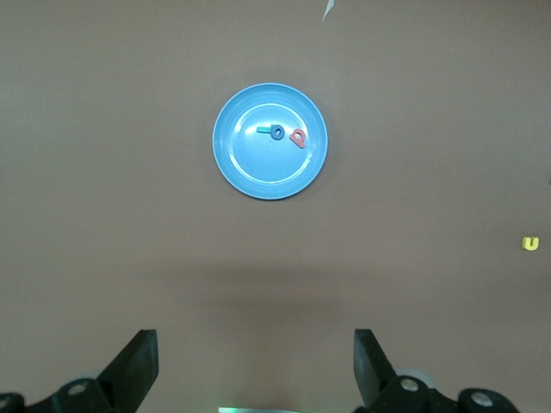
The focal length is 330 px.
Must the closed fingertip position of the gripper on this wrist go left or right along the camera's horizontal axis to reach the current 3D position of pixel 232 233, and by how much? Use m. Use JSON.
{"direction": "left", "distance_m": 0.074}

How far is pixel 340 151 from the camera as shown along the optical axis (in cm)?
59.8

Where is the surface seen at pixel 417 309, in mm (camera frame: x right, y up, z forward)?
(263, -188, 628)

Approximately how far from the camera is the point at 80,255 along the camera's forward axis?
0.62 meters

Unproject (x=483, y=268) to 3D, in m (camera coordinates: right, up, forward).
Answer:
(0.384, -0.110, 0.620)

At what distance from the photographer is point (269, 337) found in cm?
63.4

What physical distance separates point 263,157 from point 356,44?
0.26 meters

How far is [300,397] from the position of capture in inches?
25.49

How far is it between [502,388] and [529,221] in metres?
0.33

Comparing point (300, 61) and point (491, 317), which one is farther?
point (491, 317)

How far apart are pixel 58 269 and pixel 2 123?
28.2 cm

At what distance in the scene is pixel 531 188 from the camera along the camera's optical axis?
0.60 meters

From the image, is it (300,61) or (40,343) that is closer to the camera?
(300,61)

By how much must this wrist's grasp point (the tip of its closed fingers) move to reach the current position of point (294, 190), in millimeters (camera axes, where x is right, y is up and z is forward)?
(40, 97, 424)

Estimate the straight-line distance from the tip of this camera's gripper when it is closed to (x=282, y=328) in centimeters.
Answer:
49.6

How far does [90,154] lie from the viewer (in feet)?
1.97

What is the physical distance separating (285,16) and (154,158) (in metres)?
0.34

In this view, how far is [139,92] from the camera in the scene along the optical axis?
23.15 inches

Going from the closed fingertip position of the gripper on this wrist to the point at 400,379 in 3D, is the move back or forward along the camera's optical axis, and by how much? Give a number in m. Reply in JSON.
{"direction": "back", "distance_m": 0.057}

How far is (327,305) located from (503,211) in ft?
1.20

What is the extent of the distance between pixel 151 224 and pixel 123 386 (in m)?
0.53

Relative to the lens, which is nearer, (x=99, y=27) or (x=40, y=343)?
(x=99, y=27)

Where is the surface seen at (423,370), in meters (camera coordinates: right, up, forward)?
(0.281, -0.310, 0.641)

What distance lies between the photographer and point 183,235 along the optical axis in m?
0.61

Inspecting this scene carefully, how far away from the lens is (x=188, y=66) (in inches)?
22.96
